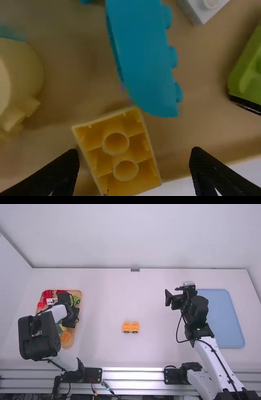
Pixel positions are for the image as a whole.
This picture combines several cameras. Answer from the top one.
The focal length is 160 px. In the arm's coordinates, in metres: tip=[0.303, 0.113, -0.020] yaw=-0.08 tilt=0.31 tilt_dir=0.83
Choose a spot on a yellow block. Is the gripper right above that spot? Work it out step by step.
Yellow block: pixel (116, 148)
Going straight down, the gripper lands at: (134, 157)
Gap right in the image ≈ -0.011 m
Gap up in the image ≈ 0.012 m
Image right, in the arm's axes = (cos(yaw), sin(yaw)) = (cos(-0.08), sin(-0.08)) = (0.997, -0.080)
Image up, in the arm's axes = (-sin(yaw), cos(yaw)) = (0.080, 0.997)
Move = gap right × image right + gap up × image up = -0.011 × (0.997, -0.080) + 0.012 × (0.080, 0.997) = (-0.010, 0.013) m
New position = tip + move = (0.303, 0.113) + (-0.010, 0.013) = (0.293, 0.126) m
Length of the move = √((-0.010)² + 0.013²) = 0.016 m
Lined up (within 0.02 m)? 0.016 < 0.02, so yes
